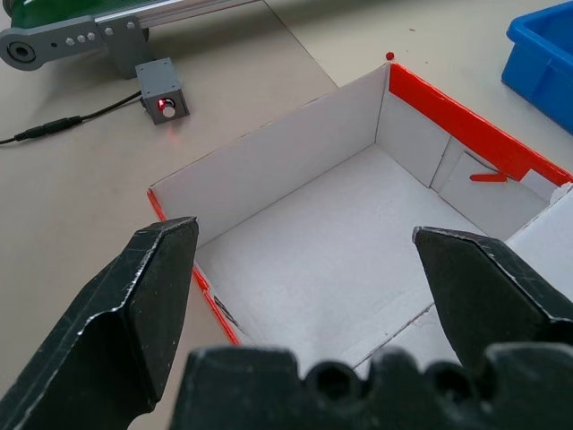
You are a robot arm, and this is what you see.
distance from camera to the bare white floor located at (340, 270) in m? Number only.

0.260

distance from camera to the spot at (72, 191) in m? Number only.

0.317

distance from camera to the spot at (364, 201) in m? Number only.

0.294

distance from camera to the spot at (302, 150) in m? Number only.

0.272

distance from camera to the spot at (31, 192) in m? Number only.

0.318

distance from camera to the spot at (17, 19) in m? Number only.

0.364

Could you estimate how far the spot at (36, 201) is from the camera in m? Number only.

0.312

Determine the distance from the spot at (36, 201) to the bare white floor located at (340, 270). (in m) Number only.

0.271

